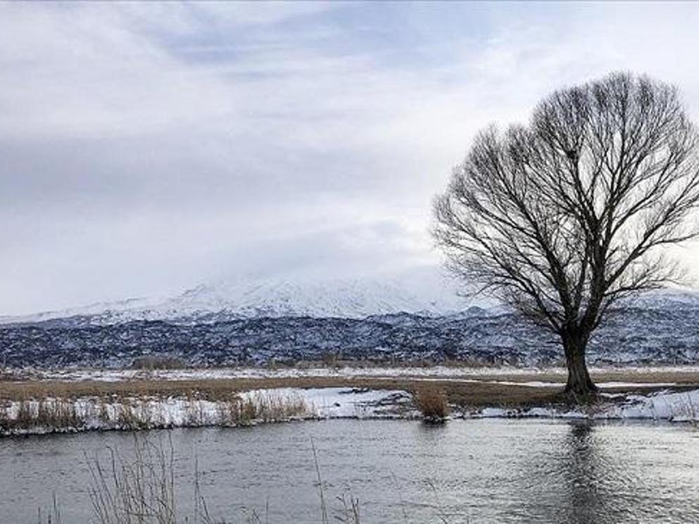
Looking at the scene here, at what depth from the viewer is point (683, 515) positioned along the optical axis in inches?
522

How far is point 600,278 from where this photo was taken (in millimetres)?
33820

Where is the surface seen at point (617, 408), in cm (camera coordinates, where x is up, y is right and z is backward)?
(-514, 941, -3107)

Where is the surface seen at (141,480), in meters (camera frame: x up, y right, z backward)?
(-3.97, -3.79, -15.93)

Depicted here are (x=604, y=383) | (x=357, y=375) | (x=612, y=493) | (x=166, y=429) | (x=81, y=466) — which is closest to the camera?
(x=612, y=493)

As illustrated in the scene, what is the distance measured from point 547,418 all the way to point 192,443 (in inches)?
521

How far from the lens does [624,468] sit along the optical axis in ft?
59.8

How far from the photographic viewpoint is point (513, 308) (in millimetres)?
35928

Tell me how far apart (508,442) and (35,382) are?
3579cm

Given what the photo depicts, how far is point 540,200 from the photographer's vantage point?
34.1m

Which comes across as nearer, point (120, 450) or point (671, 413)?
point (120, 450)

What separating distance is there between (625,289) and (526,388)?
9655 mm

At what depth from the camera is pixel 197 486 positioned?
1505 centimetres

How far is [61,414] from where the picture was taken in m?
27.0

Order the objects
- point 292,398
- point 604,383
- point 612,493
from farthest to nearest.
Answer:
1. point 604,383
2. point 292,398
3. point 612,493

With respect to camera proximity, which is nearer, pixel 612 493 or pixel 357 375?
pixel 612 493

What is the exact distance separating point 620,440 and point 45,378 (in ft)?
158

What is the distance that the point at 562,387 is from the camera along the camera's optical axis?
43.7 m

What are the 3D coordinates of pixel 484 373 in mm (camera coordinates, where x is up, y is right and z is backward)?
(-9062, 10985, -71629)

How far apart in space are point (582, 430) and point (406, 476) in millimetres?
10342

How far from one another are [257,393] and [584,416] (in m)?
12.2

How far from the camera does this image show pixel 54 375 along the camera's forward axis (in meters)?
70.1

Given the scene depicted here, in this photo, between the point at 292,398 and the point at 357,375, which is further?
the point at 357,375
